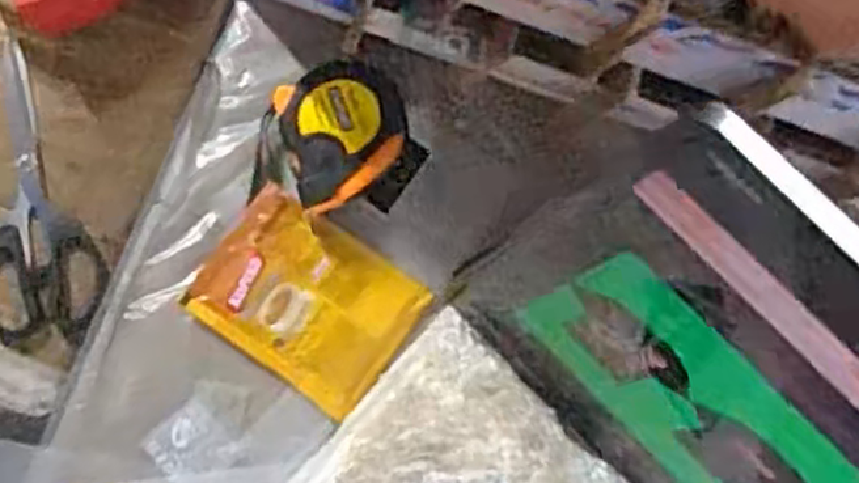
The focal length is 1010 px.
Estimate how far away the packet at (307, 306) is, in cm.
55.9
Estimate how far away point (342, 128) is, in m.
0.537
